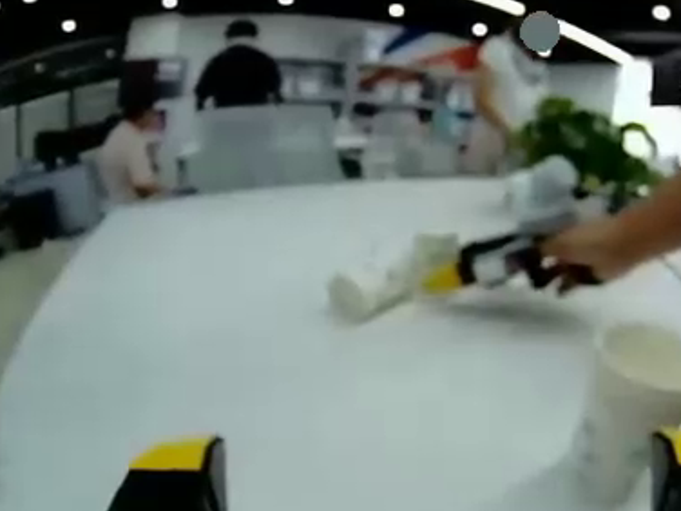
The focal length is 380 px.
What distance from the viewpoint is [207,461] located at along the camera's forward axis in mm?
94

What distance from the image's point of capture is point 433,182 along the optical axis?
4.154 ft

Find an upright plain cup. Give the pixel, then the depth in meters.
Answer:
[629,406], 0.137 meters

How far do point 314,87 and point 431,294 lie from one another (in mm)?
5047

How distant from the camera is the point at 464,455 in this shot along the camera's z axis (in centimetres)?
22.7

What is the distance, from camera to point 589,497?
0.171 m

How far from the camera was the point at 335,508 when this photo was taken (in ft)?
0.642

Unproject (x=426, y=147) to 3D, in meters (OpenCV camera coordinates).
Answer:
(0.649, -0.850, 2.894)

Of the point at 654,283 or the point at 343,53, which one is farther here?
the point at 343,53

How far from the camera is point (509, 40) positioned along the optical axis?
1438mm

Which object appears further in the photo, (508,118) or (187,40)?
(187,40)

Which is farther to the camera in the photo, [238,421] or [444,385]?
[444,385]

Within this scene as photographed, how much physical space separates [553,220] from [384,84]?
5.495 metres

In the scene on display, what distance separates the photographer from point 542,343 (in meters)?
0.349

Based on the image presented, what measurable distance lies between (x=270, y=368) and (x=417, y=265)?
205mm

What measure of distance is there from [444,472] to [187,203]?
0.968 m

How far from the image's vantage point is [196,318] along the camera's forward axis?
421 mm

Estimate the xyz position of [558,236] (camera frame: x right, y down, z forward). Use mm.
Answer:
(218, -21, 344)
